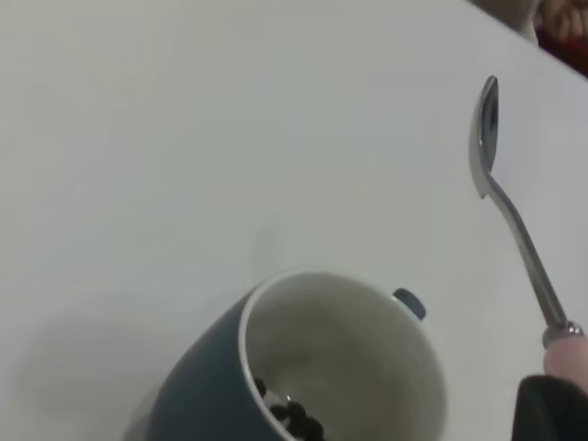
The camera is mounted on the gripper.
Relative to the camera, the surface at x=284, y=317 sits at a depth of 10.9 in.
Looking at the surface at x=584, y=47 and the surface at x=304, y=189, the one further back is the surface at x=584, y=47.
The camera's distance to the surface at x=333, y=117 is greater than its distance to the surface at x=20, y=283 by 6.7 in.
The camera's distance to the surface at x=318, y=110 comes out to 19.3 in.
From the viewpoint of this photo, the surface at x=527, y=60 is 26.2 in away.
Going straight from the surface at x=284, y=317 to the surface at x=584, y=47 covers 40.8 in.
